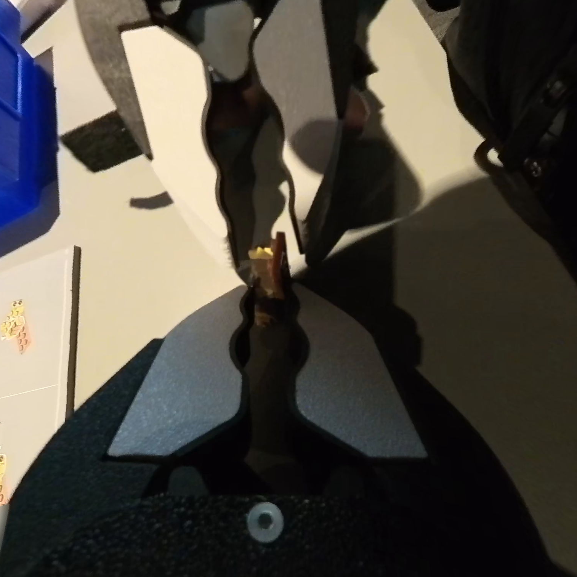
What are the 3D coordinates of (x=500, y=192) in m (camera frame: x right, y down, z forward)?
(0.095, -0.042, 0.150)

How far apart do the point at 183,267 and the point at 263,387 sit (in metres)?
0.085

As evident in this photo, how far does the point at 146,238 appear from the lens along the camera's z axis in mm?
193

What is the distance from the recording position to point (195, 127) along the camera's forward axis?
123 millimetres

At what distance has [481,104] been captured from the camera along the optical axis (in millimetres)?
167

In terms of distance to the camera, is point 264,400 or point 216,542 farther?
point 264,400

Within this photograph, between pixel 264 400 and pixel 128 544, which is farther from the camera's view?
pixel 264 400

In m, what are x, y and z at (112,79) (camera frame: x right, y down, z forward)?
(-0.065, -0.076, 0.116)

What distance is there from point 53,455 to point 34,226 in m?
0.235

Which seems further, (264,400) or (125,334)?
(125,334)

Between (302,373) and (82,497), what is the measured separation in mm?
53

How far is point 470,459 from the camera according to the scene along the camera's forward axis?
6.2 centimetres

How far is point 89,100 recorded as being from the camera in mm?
260

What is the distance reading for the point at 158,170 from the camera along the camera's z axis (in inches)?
4.97

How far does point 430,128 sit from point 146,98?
5.38 inches

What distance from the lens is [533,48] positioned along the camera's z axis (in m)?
0.122

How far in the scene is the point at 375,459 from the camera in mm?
61
